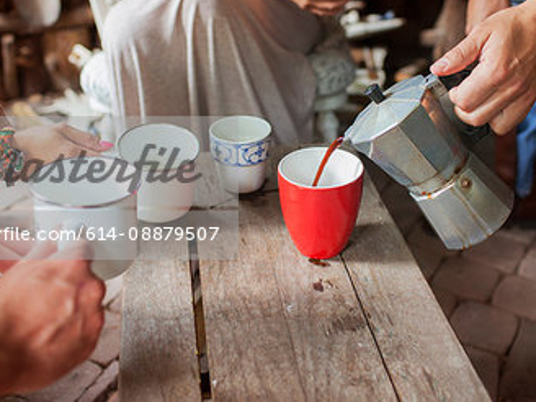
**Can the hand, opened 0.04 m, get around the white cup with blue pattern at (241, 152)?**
no

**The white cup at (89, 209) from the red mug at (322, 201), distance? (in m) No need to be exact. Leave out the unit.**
0.23

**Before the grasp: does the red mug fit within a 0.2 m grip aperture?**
yes

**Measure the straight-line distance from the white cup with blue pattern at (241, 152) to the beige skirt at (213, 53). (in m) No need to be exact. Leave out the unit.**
0.36

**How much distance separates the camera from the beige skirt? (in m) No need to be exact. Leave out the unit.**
1.23

